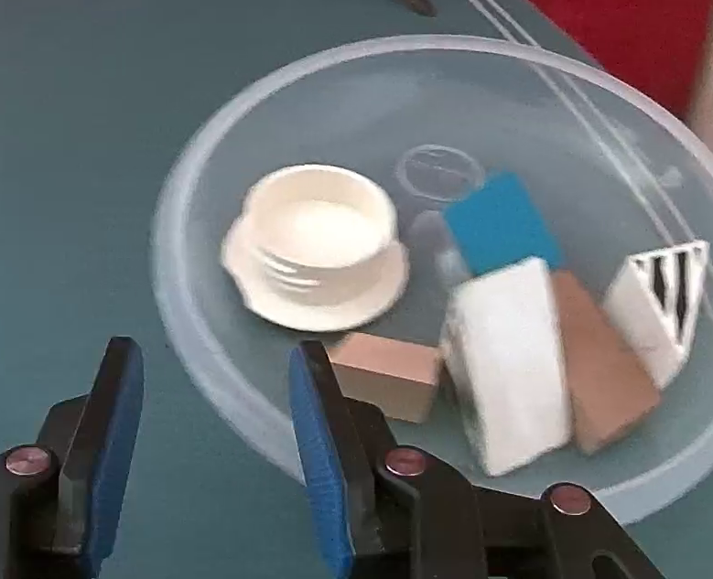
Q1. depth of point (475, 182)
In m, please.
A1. 0.239 m

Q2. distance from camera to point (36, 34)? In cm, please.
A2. 35.1 cm

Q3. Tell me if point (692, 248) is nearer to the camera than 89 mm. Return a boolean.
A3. false

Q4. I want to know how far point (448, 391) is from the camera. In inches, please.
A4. 7.0 in

